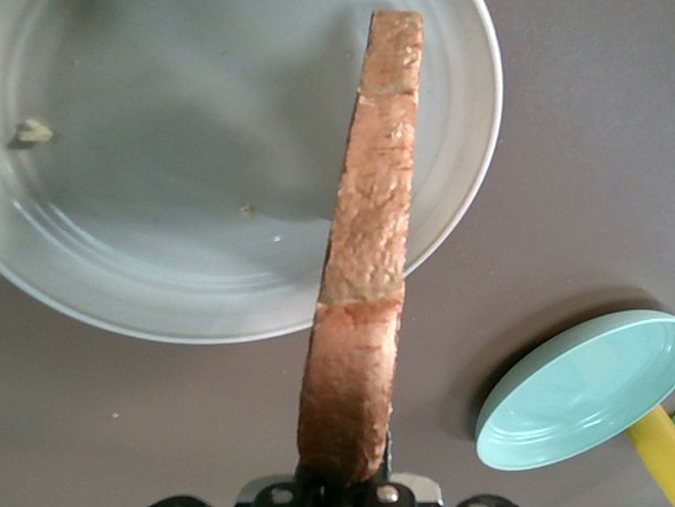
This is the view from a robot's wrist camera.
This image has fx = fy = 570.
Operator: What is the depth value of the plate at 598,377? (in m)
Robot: Depth: 0.484 meters.
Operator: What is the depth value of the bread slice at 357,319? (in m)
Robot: Depth: 0.119 meters.
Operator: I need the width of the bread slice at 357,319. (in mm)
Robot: 17 millimeters
